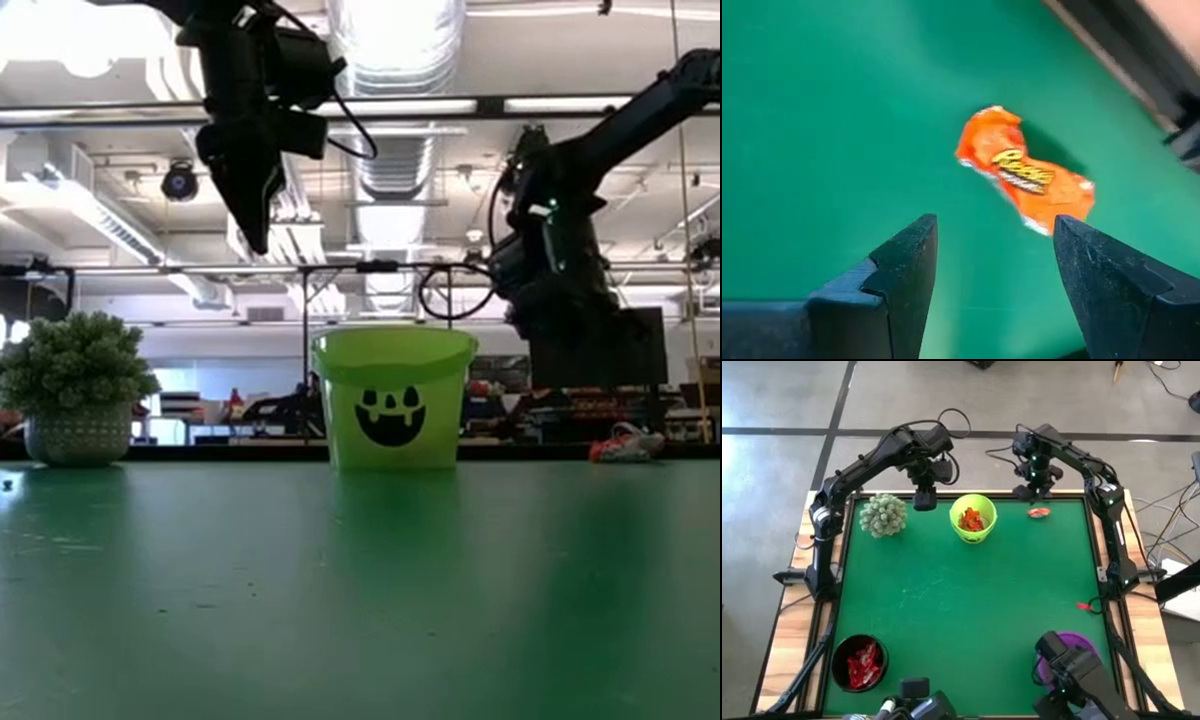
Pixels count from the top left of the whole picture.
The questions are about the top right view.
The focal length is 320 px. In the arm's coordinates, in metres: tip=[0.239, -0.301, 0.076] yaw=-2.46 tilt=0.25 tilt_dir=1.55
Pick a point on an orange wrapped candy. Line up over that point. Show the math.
Orange wrapped candy: pixel (1024, 179)
Spot straight below the gripper: (1012, 163)
Offset right in the image ≈ 0.005 m
Offset up in the image ≈ -0.008 m
Image right, in the arm's axes = (cos(yaw), sin(yaw)) = (cos(-2.46), sin(-2.46)) = (-0.777, -0.630)
Image up, in the arm's axes = (-sin(yaw), cos(yaw)) = (0.630, -0.777)
Move = offset right × image right + offset up × image up = 0.005 × (-0.777, -0.630) + (-0.008) × (0.630, -0.777) = (-0.009, 0.003) m
Target = tip + move = (0.239, -0.301) + (-0.009, 0.003) = (0.230, -0.298) m
Length of the move = √((-0.009)² + 0.003²) = 0.009 m
Lined up to begin with (within 0.02 m)? 0.009 < 0.02, so yes
